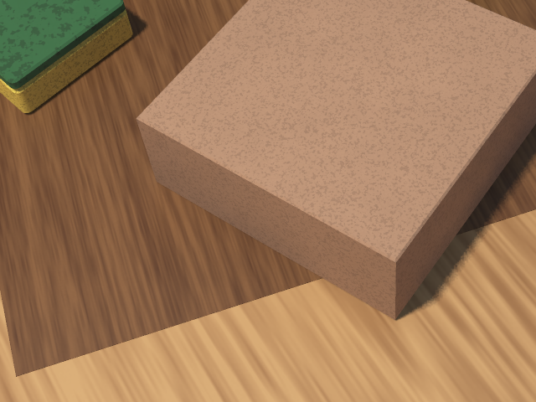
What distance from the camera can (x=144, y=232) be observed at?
429 millimetres

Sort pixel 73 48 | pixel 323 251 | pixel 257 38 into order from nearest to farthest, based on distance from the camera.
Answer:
pixel 323 251 < pixel 257 38 < pixel 73 48

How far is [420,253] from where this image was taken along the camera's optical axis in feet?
1.25

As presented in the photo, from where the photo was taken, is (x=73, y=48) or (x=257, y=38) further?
(x=73, y=48)

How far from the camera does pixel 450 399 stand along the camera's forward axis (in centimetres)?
37.6

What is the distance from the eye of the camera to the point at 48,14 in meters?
0.47

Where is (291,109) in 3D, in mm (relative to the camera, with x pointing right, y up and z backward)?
(9, 36, -399)

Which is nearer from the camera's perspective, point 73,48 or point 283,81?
point 283,81

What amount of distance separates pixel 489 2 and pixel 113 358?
23.9cm

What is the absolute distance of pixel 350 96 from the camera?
400mm

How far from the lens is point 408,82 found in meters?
0.40

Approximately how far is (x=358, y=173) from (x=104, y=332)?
11.9 centimetres

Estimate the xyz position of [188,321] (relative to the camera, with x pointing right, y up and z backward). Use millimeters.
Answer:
(-31, -47, -404)

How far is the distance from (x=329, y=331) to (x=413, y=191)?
65mm

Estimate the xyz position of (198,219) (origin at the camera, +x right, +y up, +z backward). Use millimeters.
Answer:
(-29, -8, -430)

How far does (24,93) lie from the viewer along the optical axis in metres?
0.46

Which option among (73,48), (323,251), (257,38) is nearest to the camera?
(323,251)

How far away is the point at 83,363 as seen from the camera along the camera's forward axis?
39.9 centimetres

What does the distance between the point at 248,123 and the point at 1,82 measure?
0.13 m

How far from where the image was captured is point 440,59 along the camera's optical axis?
1.333ft

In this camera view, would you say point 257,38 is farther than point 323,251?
Yes

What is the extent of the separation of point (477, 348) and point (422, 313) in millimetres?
25

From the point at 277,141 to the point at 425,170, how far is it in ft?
0.19
